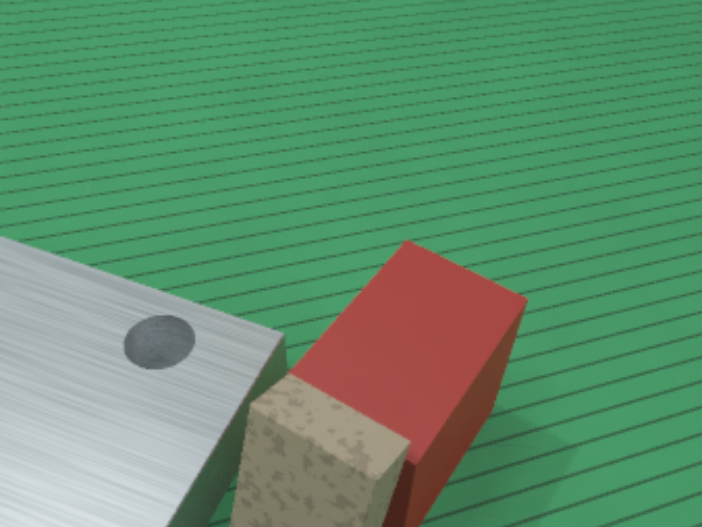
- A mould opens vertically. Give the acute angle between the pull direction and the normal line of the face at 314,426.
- 18 degrees
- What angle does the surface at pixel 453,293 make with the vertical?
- 90 degrees
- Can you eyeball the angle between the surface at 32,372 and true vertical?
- 90 degrees
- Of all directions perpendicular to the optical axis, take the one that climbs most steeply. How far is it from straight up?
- 47 degrees
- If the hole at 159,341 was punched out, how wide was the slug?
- 2.5 centimetres
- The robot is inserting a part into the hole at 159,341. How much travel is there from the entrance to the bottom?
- 2.5 centimetres
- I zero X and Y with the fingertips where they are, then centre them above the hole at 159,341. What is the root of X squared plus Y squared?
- 14.0 centimetres
